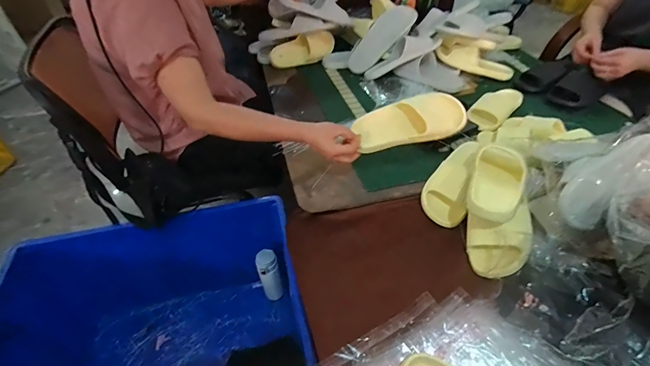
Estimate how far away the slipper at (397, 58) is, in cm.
114.0
